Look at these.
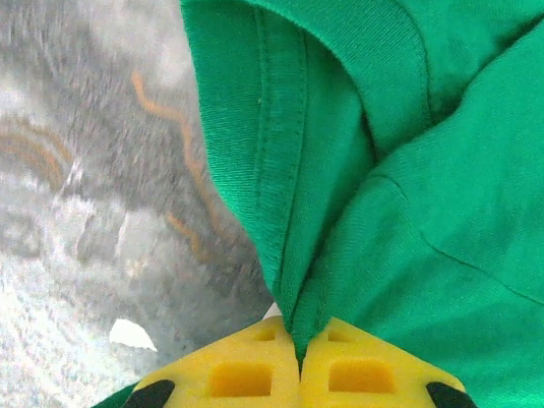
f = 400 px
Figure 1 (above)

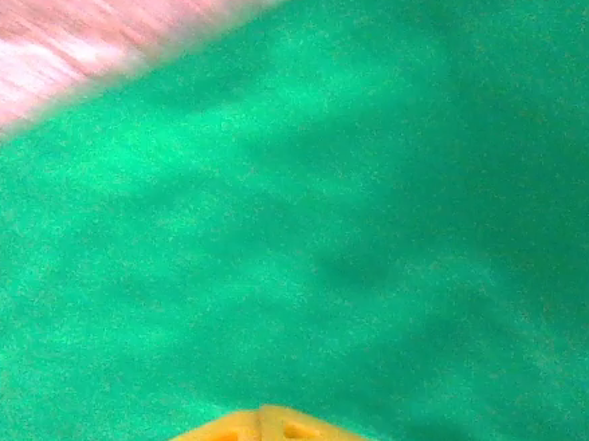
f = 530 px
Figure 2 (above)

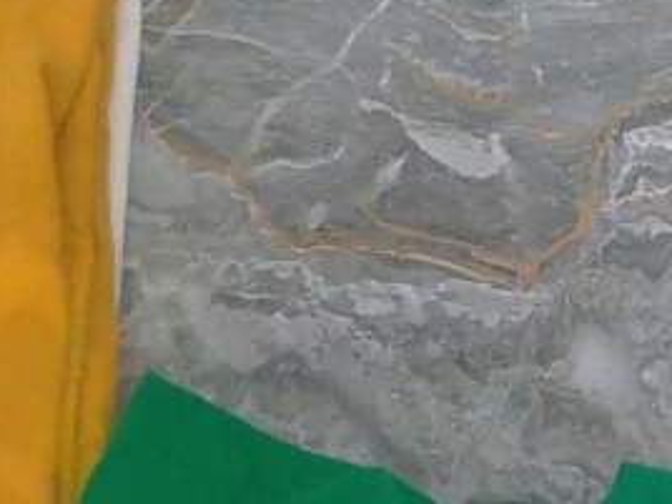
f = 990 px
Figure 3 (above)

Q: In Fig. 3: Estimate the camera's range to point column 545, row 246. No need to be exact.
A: 26 cm
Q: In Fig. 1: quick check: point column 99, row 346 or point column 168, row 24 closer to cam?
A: point column 168, row 24
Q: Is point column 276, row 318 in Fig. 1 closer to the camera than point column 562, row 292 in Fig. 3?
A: yes
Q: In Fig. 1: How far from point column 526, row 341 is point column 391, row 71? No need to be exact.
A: 11 cm
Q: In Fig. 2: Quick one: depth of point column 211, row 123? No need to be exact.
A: 12 cm
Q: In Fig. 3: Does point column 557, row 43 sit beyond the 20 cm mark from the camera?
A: yes
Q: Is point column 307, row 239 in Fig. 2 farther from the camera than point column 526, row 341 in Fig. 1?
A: no
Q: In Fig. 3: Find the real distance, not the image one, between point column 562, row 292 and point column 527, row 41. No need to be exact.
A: 7 cm
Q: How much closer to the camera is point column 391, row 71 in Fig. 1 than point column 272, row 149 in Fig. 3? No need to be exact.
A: 16 cm
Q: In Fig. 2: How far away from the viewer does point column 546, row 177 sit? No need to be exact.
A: 10 cm
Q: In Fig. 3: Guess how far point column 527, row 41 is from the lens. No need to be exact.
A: 28 cm
